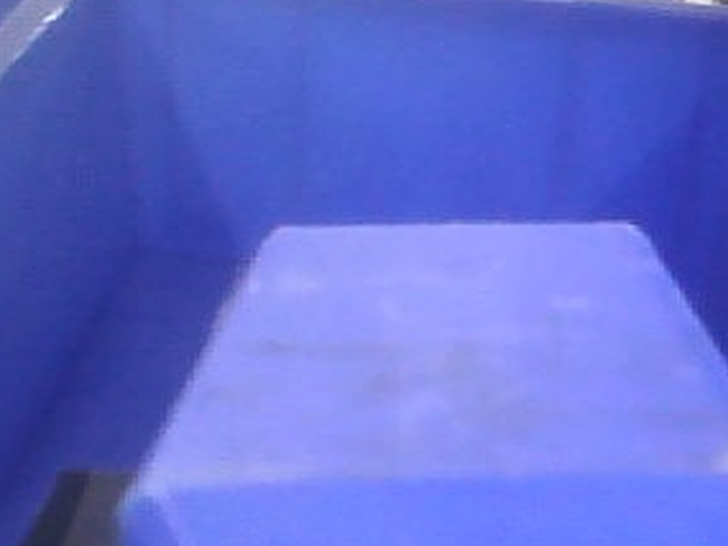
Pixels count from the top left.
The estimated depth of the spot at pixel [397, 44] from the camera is 0.637m.
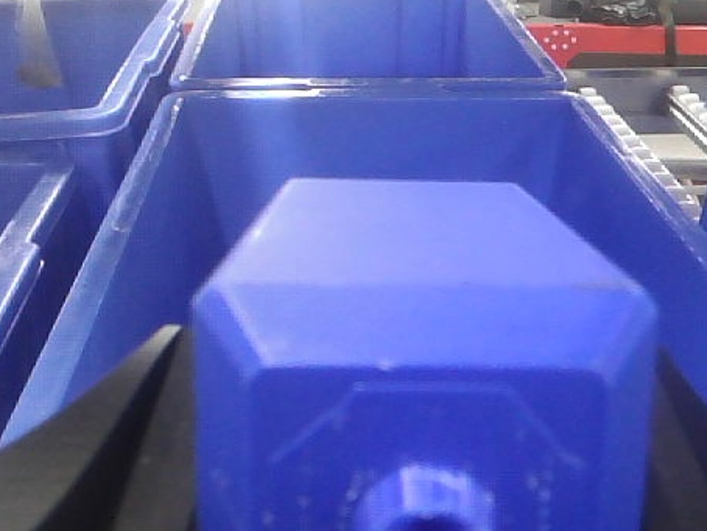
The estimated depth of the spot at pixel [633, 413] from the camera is 0.069m.
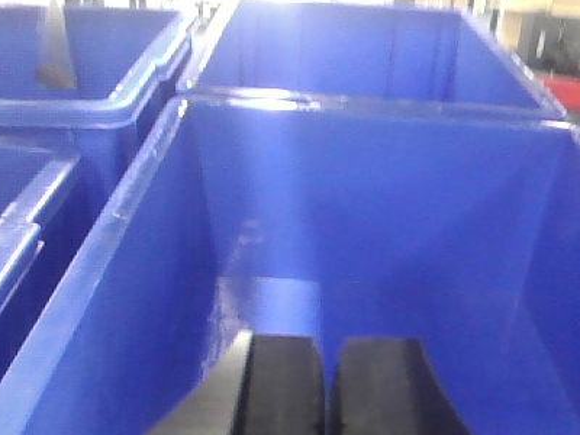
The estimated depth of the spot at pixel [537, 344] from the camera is 0.603m.
